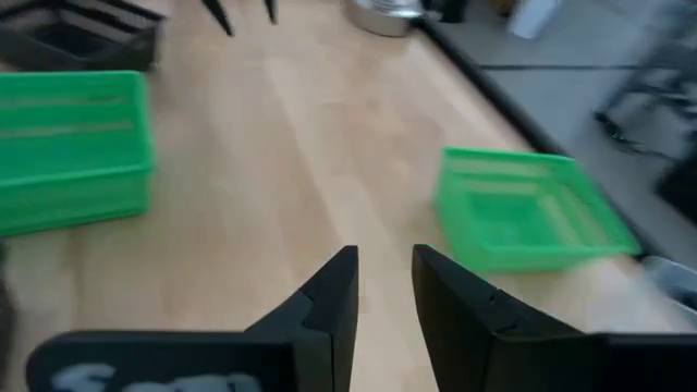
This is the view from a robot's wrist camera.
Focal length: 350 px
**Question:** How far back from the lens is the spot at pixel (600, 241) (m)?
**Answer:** 0.309

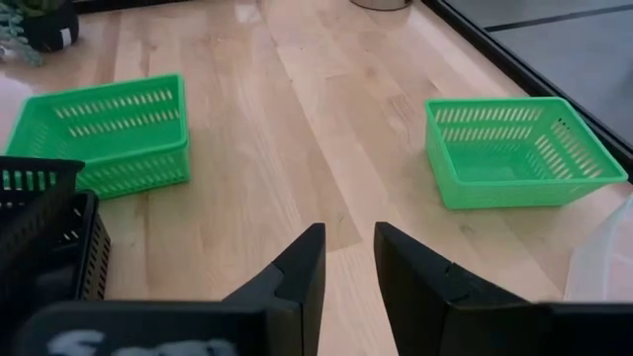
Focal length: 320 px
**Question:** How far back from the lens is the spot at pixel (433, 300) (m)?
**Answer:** 0.063

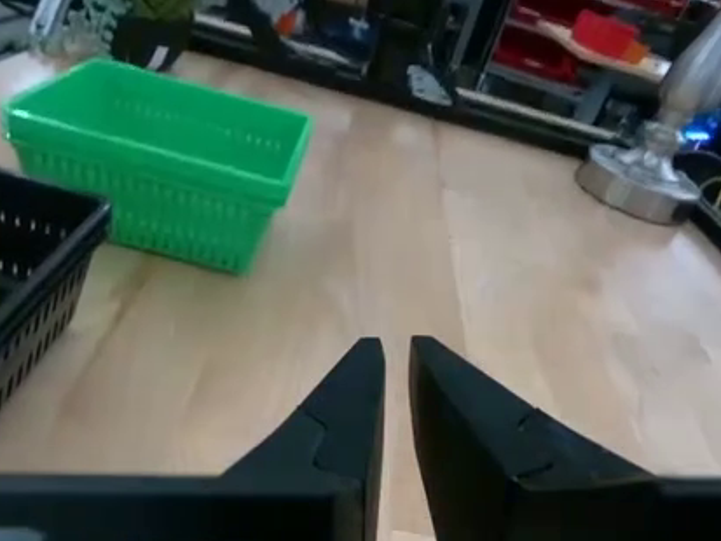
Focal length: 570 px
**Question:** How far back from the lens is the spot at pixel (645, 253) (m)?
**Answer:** 0.513

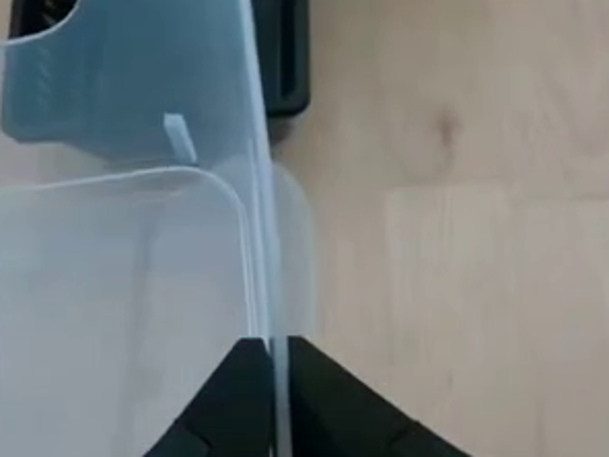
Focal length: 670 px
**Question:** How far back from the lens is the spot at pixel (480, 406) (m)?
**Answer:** 0.238

